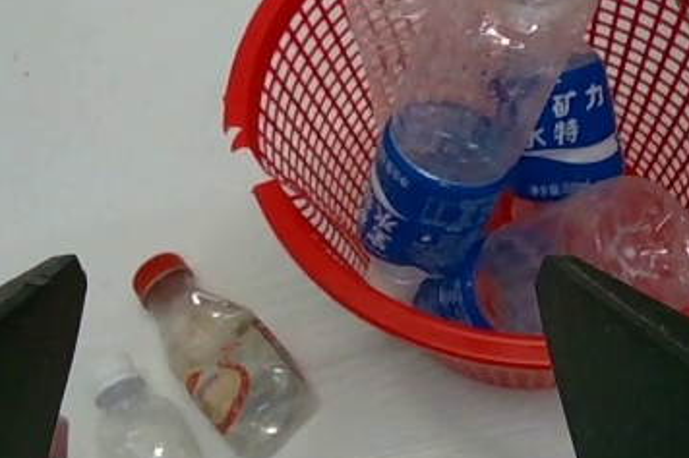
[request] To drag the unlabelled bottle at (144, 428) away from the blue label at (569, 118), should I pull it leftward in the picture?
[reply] yes
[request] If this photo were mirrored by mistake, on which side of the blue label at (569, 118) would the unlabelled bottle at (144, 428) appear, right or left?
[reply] right
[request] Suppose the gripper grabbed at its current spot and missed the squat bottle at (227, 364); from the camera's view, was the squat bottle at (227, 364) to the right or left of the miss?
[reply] left
